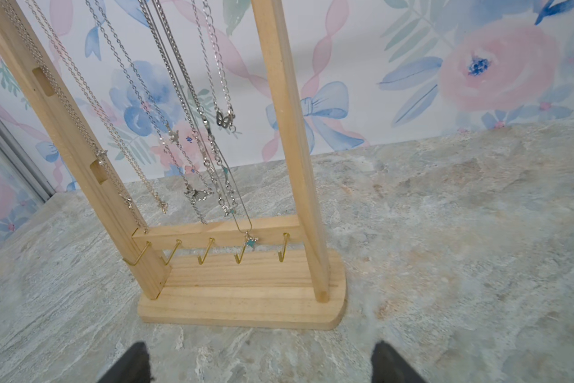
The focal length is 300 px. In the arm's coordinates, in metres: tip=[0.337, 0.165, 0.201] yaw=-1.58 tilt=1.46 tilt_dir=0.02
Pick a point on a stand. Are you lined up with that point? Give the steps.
Stand: at (272, 53)
Spot straight below the gripper: below the image
Offset right in the image ≈ 0.019 m
Offset up in the image ≈ 0.155 m
Image right, in the arm's axes = (cos(yaw), sin(yaw)) = (cos(-1.58), sin(-1.58)) = (-0.009, -1.000)
Image up, in the arm's axes = (-sin(yaw), cos(yaw)) = (1.000, -0.009)
Move = offset right × image right + offset up × image up = 0.019 × (-0.009, -1.000) + 0.155 × (1.000, -0.009) = (0.155, -0.020) m
Target = tip + move = (0.337, 0.165) + (0.155, -0.020) = (0.492, 0.145) m
Distance to move = √(0.155² + (-0.020)²) = 0.156 m
Lined up (within 0.02 m)? 0.156 ≥ 0.02, so no
